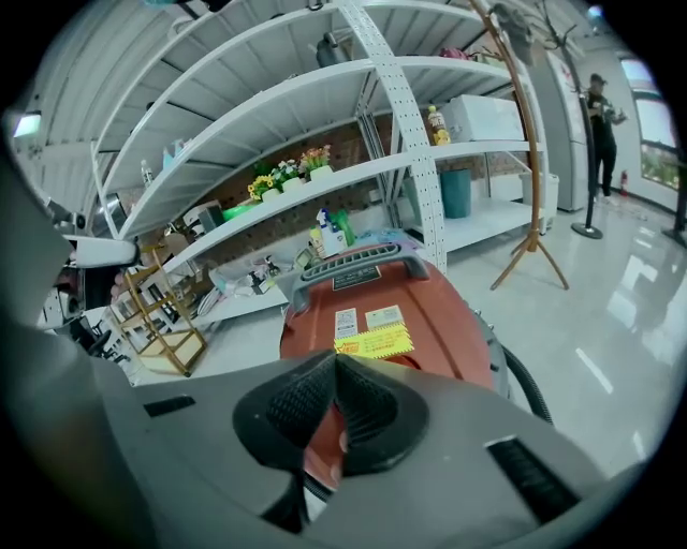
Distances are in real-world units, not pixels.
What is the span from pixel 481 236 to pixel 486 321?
45.5cm

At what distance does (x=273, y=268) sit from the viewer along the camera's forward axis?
32.40 inches

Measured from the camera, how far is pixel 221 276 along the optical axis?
1.120 metres

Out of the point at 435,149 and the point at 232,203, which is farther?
the point at 232,203

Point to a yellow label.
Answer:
(374, 342)

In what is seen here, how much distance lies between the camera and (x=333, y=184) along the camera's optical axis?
0.572 m

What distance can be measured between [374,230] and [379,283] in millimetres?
1162

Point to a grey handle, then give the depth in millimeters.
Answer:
(359, 262), 155 millimeters

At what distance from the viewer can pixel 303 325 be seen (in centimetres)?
16.5

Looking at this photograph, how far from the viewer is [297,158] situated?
1034 millimetres

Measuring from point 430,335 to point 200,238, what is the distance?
1.066 m

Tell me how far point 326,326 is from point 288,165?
33.73 inches

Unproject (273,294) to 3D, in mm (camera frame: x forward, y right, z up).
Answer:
(854, -366, -104)

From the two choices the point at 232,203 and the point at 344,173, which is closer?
the point at 344,173

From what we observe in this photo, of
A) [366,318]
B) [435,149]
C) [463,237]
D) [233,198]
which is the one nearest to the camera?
[366,318]

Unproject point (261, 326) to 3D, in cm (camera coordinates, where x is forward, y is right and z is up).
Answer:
(94.7, -49.5, -32.3)

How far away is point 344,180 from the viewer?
1.853 feet

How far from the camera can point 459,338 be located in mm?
101

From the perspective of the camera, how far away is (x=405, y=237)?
2.584 feet
